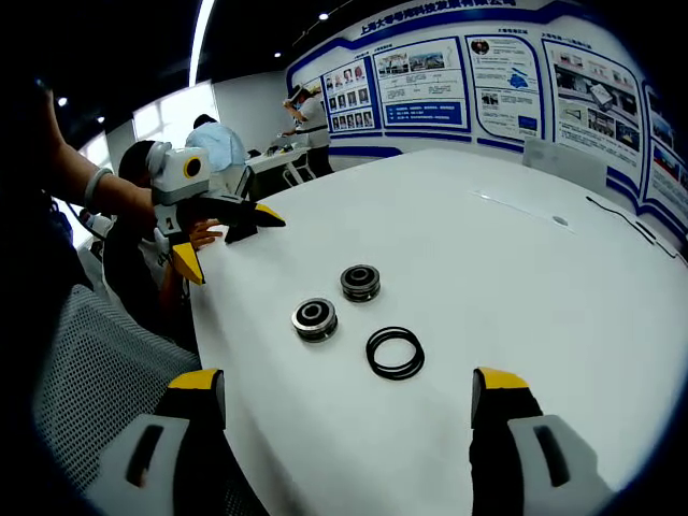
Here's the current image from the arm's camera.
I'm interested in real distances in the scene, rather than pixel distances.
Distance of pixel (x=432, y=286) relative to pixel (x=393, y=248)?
3.5 inches.
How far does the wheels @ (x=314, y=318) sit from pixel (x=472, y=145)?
91.9 inches.
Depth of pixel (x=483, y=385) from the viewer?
3.2 inches.
